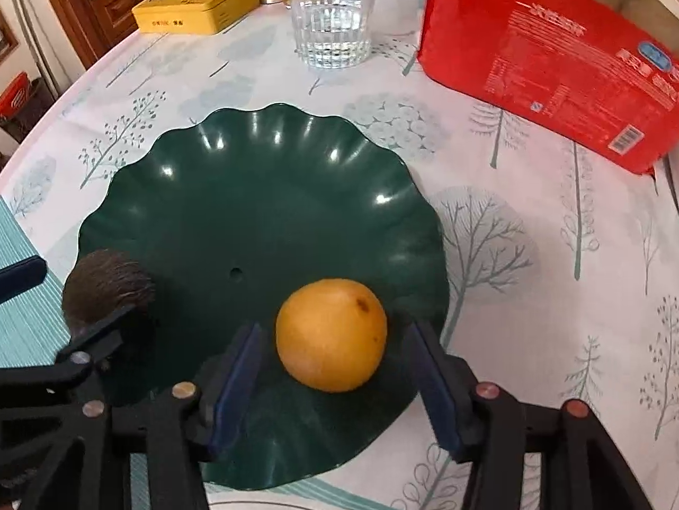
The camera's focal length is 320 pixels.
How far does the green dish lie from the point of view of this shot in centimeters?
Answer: 20.4 centimeters
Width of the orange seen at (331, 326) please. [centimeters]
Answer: 4.8 centimeters
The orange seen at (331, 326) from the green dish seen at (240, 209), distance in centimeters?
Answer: 11.1 centimeters
